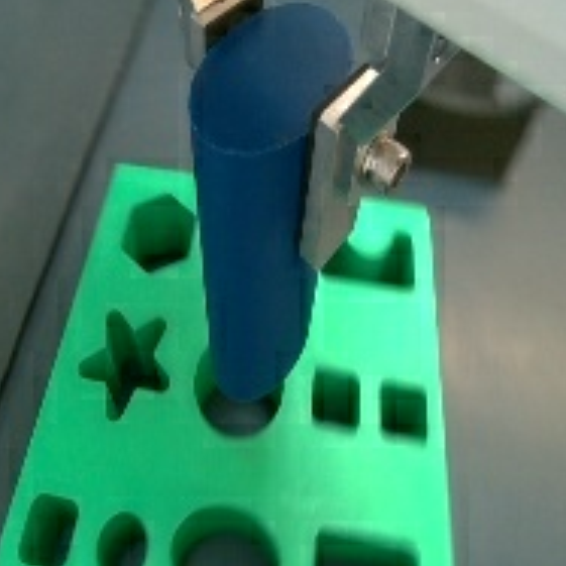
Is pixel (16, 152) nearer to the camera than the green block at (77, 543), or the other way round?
The green block at (77, 543) is the nearer one.
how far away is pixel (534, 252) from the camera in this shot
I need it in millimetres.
Its depth is about 404 millimetres.
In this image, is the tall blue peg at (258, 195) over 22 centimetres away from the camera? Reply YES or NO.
NO
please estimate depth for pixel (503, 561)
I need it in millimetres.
That's 298 millimetres.
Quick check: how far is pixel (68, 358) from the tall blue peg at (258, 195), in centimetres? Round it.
Approximately 21 centimetres.
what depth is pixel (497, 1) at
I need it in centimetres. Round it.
It's roughly 7 centimetres from the lens.
